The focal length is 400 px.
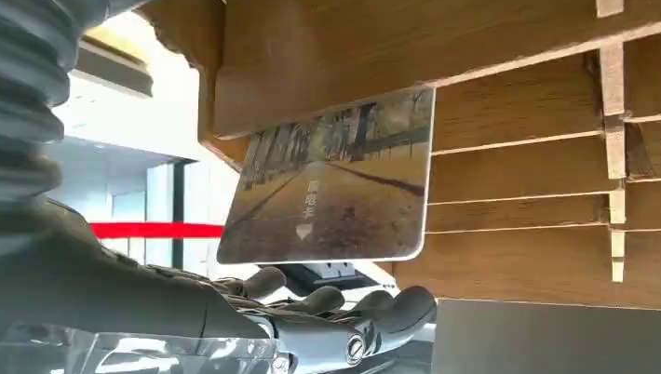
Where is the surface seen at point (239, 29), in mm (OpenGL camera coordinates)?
(-29, 51, -130)

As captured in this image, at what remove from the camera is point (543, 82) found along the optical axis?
10.2cm

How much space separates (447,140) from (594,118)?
1.37 inches

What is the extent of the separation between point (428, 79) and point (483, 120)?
0.03 metres

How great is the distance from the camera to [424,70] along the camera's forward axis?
8.9cm

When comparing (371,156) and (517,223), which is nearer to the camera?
(371,156)

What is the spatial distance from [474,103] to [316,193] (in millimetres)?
52

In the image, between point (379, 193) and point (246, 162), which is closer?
point (379, 193)

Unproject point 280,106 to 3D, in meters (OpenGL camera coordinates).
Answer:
(-0.014, 0.023, -0.114)

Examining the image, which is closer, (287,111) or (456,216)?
(287,111)

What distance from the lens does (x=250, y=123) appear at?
120mm

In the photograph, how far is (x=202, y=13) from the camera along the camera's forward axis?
13.2 cm

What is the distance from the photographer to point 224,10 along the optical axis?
13.8 centimetres

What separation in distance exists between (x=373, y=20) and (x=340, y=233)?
0.05 metres

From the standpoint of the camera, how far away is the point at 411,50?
92 mm

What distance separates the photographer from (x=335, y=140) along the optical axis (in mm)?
99

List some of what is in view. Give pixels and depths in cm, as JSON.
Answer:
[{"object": "tree-lined path", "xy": [333, 178], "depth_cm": 9.3}]

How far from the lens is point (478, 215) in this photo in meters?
0.16
